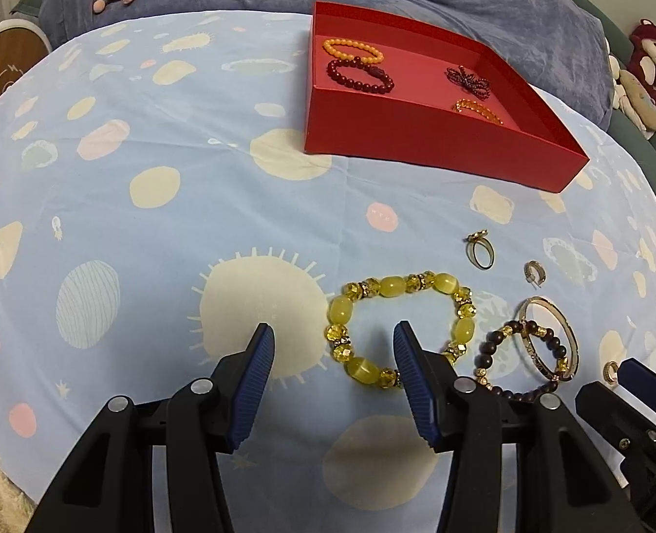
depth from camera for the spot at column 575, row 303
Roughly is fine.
around 16cm
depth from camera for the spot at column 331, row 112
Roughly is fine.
around 15cm
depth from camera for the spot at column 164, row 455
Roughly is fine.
around 10cm
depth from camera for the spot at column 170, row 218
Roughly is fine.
around 14cm
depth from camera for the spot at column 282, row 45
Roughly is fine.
around 26cm
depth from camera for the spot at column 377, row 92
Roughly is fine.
around 23cm
